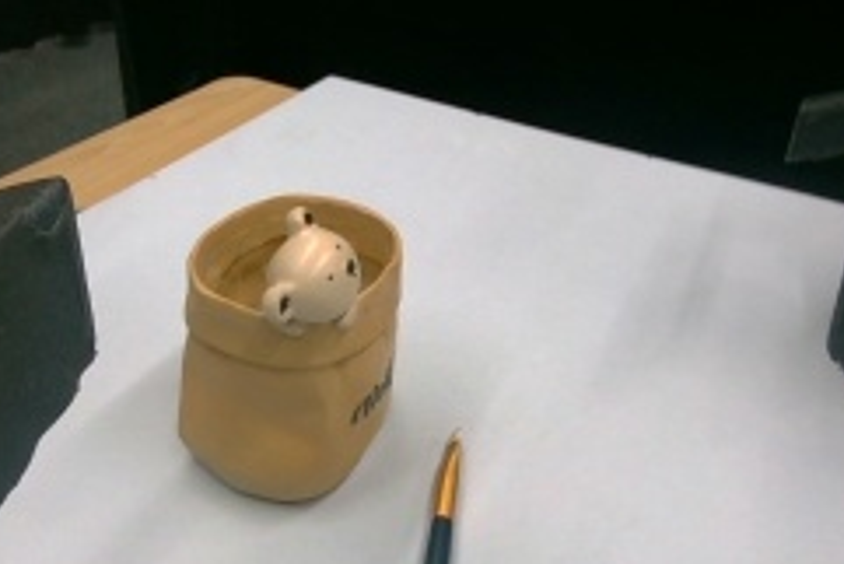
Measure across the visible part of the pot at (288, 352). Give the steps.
True size ~ 6.8 cm
Opposite edges: (186, 342), (392, 353)
Size in the image = sqrt((392 - 186)**2 + (353 - 342)**2) = 206 px
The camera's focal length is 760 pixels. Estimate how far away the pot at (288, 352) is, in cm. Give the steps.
Depth = focal length * true size / size in the image = 760 * 6.8 / 206 = 25.1 cm
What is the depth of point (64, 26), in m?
2.409
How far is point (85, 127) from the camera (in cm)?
191.2
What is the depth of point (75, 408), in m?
0.295
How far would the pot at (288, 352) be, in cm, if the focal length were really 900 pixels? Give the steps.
Depth = focal length * true size / size in the image = 900 * 6.8 / 206 = 29.7 cm
